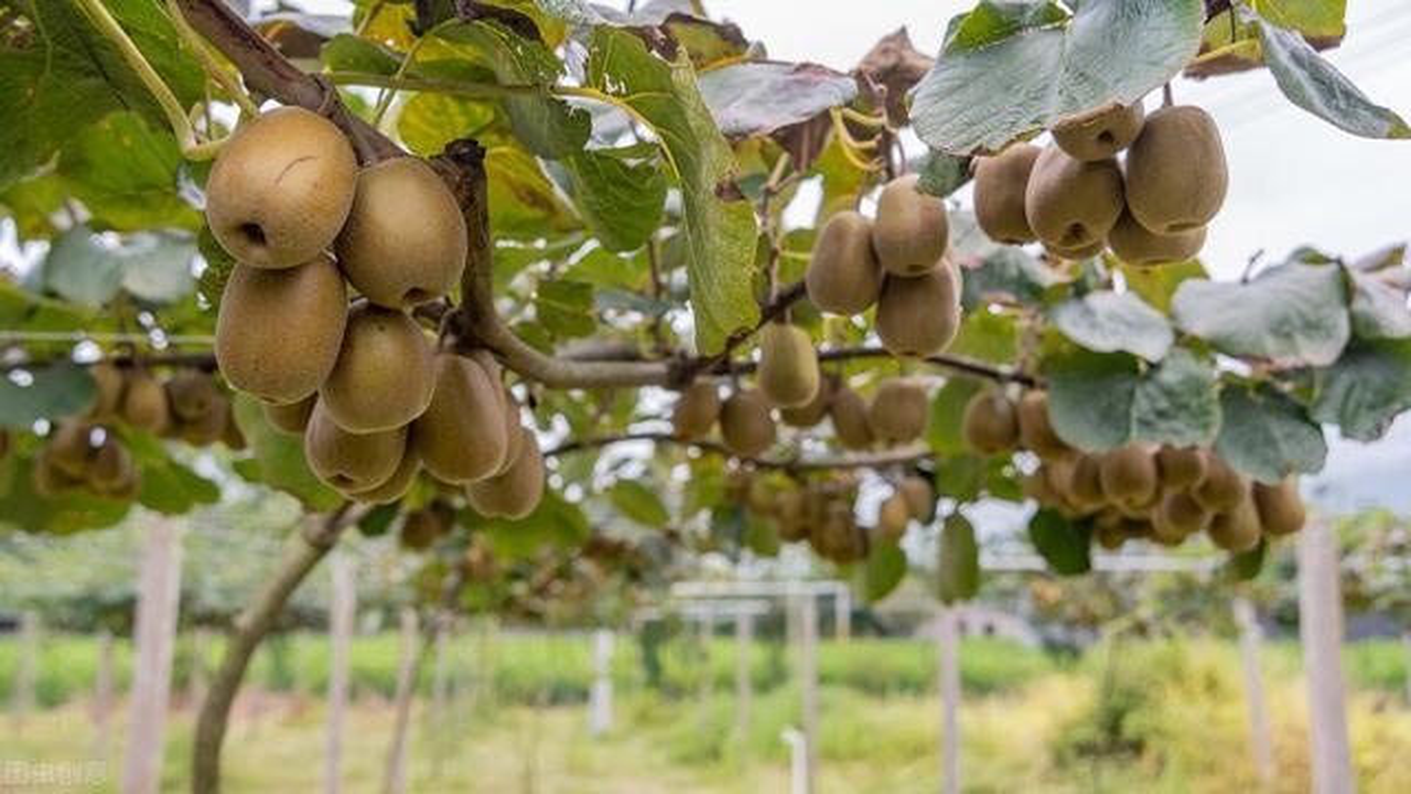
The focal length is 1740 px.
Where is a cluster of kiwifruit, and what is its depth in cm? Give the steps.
Pixel: (369, 338)
Edge pixels: (245, 126), (488, 514)
Size in pixels = √((488 - 245)² + (514 - 126)²) = 458 px
Physical size ≈ 16.1 cm
Depth = focal length × physical size / size in pixels = 1740 × 16.1 / 458 = 61.2 cm
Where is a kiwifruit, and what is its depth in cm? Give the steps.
Pixel: (281, 188)
Edge pixels: (234, 256), (327, 120)
Size in pixels = √((327 - 234)² + (256 - 120)²) = 165 px
Physical size ≈ 5.6 cm
Depth = focal length × physical size / size in pixels = 1740 × 5.6 / 165 = 59.1 cm
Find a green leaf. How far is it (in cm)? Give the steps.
Pixel: (695, 177)
Edge pixels: (631, 34), (748, 327)
Size in pixels = √((748 - 631)² + (327 - 34)²) = 315 px
Physical size ≈ 12.0 cm
Depth = focal length × physical size / size in pixels = 1740 × 12.0 / 315 = 66.3 cm
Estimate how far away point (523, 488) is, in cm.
84.1
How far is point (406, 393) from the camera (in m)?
0.642
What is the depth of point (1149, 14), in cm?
60.6
